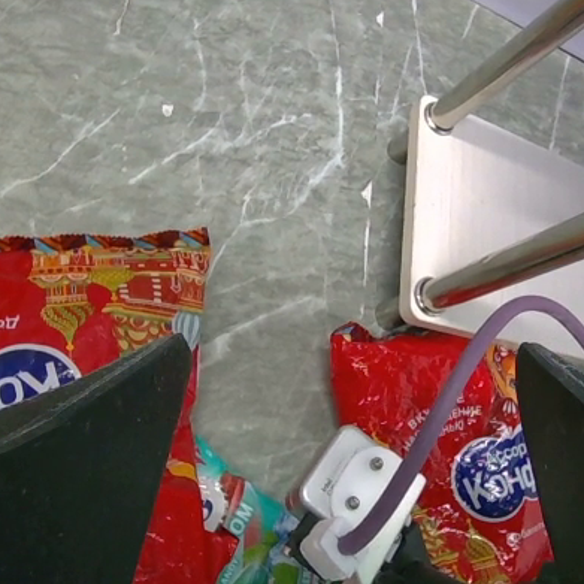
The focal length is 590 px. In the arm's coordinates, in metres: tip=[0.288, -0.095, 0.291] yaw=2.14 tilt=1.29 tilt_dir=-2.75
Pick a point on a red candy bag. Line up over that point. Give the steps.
Red candy bag: pixel (11, 317)
Where the gripper would land: (134, 435)
Offset right in the picture ~ -0.079 m
Offset up in the picture ~ 0.048 m
Picture right, in the arm's axes = (cos(yaw), sin(yaw)) = (cos(2.14), sin(2.14)) = (-0.539, 0.842)
Picture up, in the arm's axes = (-sin(yaw), cos(yaw)) = (-0.842, -0.539)
Move = offset right * picture right + offset up * picture up = -0.079 * (-0.539, 0.842) + 0.048 * (-0.842, -0.539) = (0.002, -0.092) m
Goal = tip + move = (0.288, -0.095) + (0.002, -0.092) = (0.290, -0.187) m
Distance to move = sqrt(0.002**2 + (-0.092)**2) = 0.092 m
Lined up already (within 0.02 m)? 0.092 >= 0.02, so no
